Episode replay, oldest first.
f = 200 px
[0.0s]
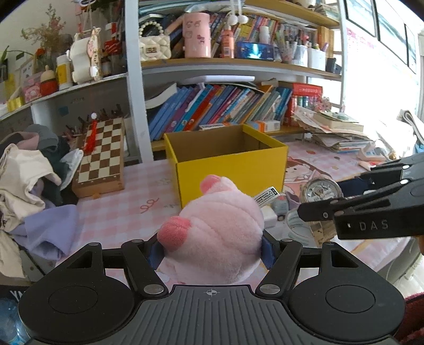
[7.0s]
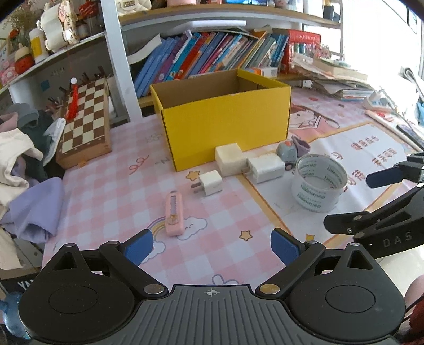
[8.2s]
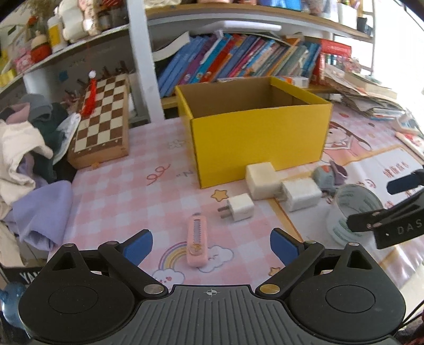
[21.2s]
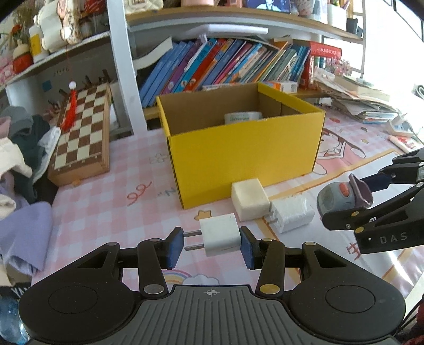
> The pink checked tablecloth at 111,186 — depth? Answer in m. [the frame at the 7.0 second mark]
The pink checked tablecloth at 111,186 sits about 0.336 m away.
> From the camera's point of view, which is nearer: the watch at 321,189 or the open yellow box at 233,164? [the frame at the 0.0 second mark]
Going with the watch.
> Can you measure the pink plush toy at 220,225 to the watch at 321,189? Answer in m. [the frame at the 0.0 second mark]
roughly 0.128 m
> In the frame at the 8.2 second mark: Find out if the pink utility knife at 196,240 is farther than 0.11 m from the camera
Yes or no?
Yes
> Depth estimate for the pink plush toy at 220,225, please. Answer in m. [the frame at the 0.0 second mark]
The camera is 0.114 m from the pink plush toy at 220,225.
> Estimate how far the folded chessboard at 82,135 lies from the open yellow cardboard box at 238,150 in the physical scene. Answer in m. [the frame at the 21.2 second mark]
Close to 0.346 m.
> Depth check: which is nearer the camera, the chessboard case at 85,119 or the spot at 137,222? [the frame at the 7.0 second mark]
The spot at 137,222 is nearer the lens.
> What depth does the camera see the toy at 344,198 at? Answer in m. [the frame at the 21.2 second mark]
Looks like 0.159 m.
